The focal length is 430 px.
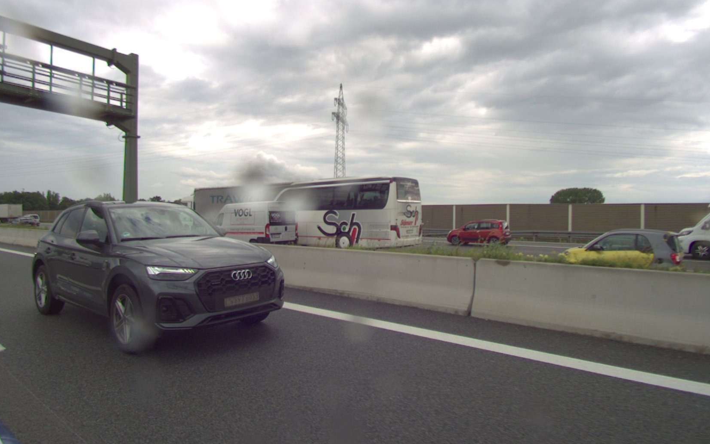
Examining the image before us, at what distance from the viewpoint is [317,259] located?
8250 mm

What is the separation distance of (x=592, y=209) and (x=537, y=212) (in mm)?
4185

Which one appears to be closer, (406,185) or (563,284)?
(563,284)

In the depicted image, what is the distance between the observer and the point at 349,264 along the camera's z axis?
776cm

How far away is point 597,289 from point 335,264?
13.6ft

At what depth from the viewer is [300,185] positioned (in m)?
22.7

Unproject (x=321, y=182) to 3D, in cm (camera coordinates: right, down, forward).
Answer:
(-174, -196, 2192)

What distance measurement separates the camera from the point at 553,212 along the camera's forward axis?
127ft

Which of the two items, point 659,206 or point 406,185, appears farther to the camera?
point 659,206

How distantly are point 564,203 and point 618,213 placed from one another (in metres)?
3.93

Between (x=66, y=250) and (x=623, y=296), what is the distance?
7353 millimetres

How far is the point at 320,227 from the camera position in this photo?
2168 centimetres

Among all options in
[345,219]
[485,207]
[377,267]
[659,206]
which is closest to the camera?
[377,267]

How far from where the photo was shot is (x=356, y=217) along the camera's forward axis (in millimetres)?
20278

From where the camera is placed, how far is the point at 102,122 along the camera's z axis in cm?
1722

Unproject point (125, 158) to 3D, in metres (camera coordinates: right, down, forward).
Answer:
(-9.94, -2.66, 17.92)

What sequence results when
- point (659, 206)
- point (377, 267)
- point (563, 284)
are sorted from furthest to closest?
point (659, 206)
point (377, 267)
point (563, 284)

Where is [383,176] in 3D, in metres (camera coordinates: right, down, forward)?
(1.26, -2.02, 19.61)

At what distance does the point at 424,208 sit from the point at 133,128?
43.3ft

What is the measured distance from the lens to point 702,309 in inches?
190

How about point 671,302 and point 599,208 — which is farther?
point 599,208

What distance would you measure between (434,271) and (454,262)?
334mm

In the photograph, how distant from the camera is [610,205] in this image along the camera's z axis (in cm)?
3643
